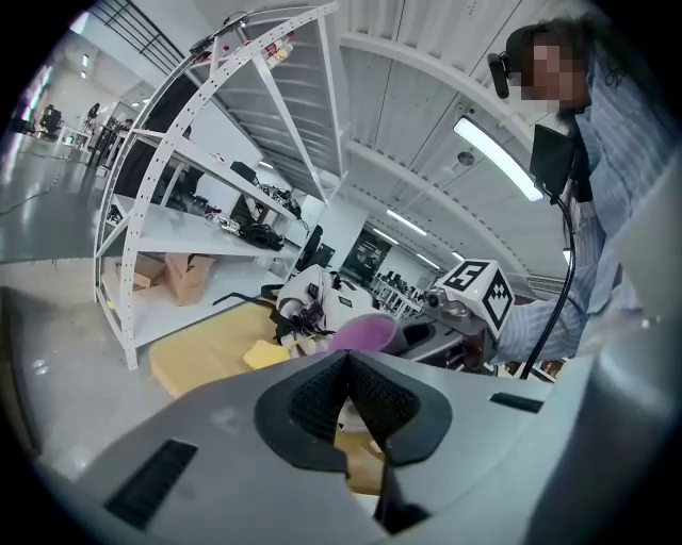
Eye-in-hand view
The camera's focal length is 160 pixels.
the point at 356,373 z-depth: 0.092 metres
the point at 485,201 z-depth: 2.077 metres
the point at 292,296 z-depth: 0.366 metres
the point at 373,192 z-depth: 4.272 metres
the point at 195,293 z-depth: 0.811 metres
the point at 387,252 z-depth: 4.933 metres
